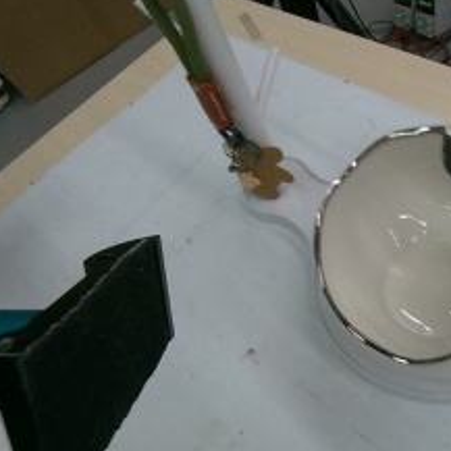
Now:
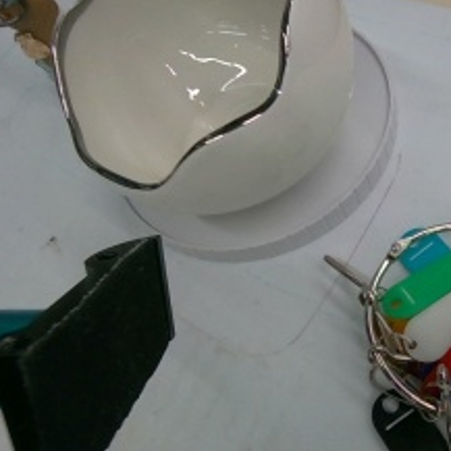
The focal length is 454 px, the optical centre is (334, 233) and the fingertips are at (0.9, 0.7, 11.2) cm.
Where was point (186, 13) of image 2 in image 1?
[405, 185]
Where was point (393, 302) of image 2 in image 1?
out of view
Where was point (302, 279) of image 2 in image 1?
out of view
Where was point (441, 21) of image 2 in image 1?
out of view
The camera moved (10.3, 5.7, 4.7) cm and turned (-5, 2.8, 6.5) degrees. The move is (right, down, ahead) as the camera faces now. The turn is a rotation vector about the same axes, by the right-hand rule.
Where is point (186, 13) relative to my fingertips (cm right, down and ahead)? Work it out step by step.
Same point in image 1: (405, 185)
Lens distortion: small
Corrected for the turn = (405, 185) rotated by (5, -2.8, -6.5) degrees = (375, 138)
Shift in x = 375 − 186 = 189 px
Pixels from centre = 375 − 334 = 41 px
Depth = (focal length × move right − pixels from centre × move ahead) ÷ shift = (454 × 10.3 − 41 × 4.7) ÷ 189 = (4676.2 − 192.7) ÷ 189 = 4483.5 ÷ 189 = 23.7 cm
Right of the camera ≈ -7.9 cm
Down from the camera ≈ -11.7 cm
Offset = (right, down, depth) − fingertips = (-7.9, -11.7, 23.7) − (0.9, 0.7, 11.2) = (-8.8, -12.4, 12.5) cm
Is that point where the fingertips would close? no
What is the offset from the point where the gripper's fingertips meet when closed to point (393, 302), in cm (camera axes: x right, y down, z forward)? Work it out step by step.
Same point in image 1: out of view, so can't triangulate
Estimated depth ≈ 20.1 cm
Right of the camera = (x − centre x) × depth ÷ focal length = (393 − 334) × 20.1 ÷ 454 = 2.6 cm
Down from the camera = (y − centre y) × depth ÷ focal length = (302 − 233) × 20.1 ÷ 454 = 3.1 cm
Offset = (right, down, depth) − fingertips = (2.6, 3.1, 20.1) − (0.9, 0.7, 11.2) = (1.7, 2.4, 8.9) cm
Is that point where the fingertips would close? no
